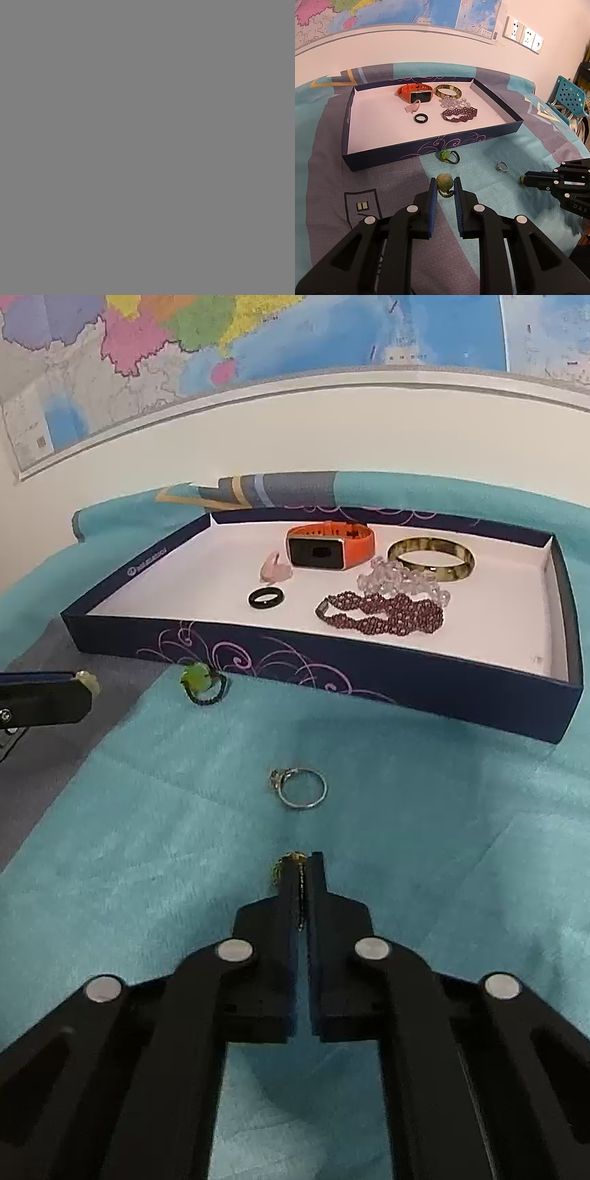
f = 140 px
Give me the range from the camera to the spot at (361,83). Use centimetres. Roughly is fine. Leave out the unit. 29
Give me the range from the camera to the spot at (332,209). Use centimetres. Roughly is fine. Leave out the unit. 11
Give me the range from the camera to the spot at (366,139). Use centimetres. Roughly is fine. Leave out the unit. 18
Give me the range from the camera to the spot at (367,96). Use centimetres. Roughly is fine. Leave out the unit. 25
Give me the range from the camera to the spot at (479,202). Use centimetres. Roughly is fine. Leave out the unit. 15
Give me the range from the camera to the spot at (363,145). Use centimetres. Roughly is fine. Leave out the unit. 17
What's the distance from my viewpoint to the spot at (475,191)? Use centimetres. Roughly is fine. Leave out the unit. 16
